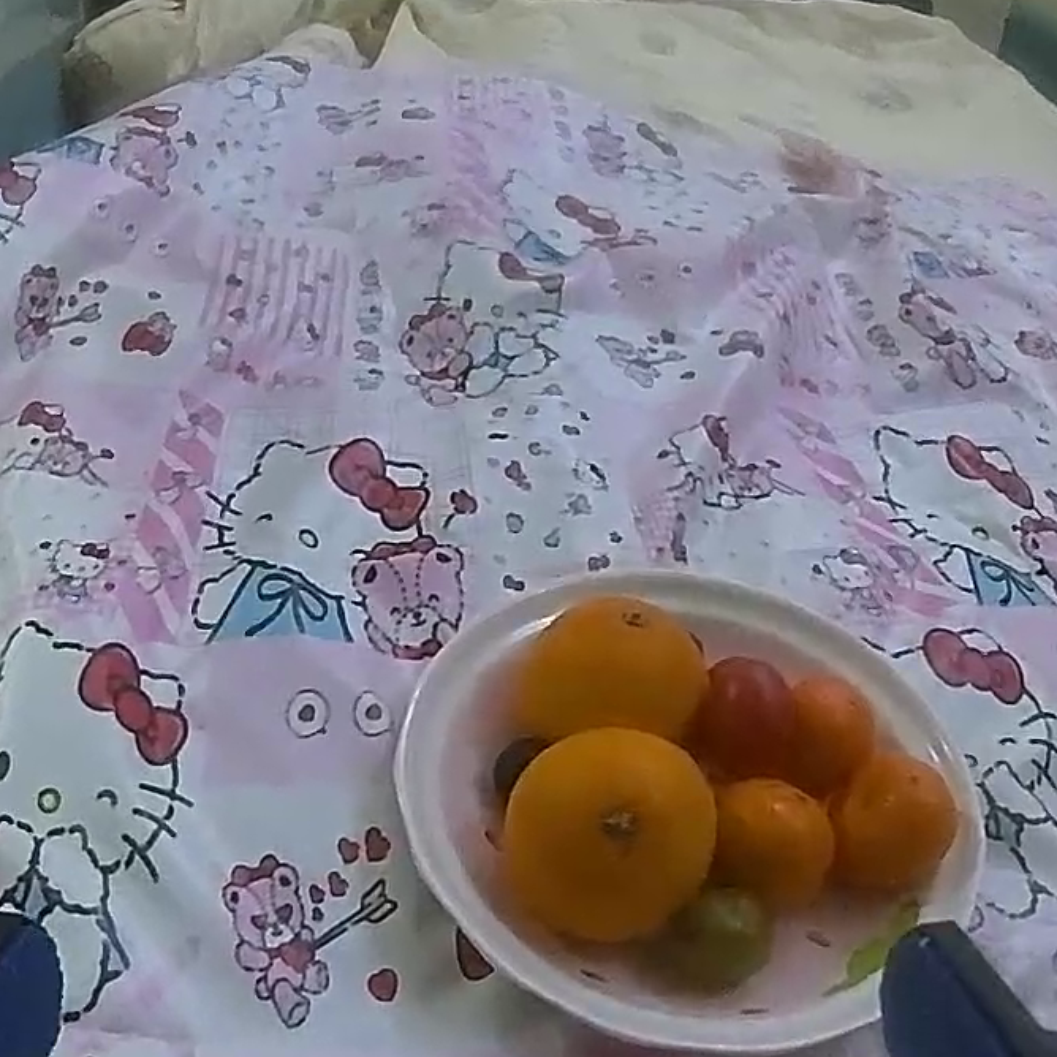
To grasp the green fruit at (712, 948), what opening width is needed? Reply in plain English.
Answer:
About 3.4 centimetres across.
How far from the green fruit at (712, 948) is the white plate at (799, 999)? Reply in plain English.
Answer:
It's about 3.1 centimetres.
